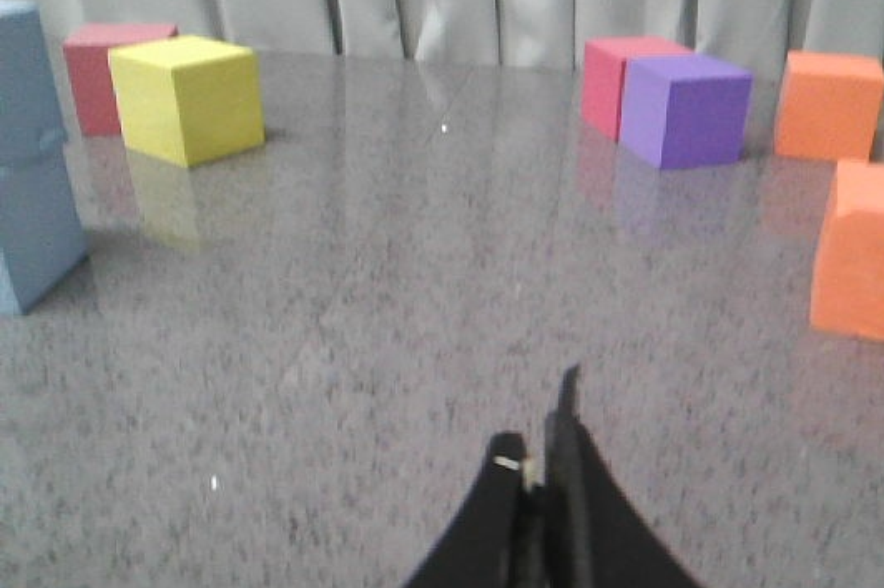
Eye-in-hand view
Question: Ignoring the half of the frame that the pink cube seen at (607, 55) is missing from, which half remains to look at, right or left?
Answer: right

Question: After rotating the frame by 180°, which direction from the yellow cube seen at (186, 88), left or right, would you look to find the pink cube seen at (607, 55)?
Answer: left

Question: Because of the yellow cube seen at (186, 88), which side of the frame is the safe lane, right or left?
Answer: right

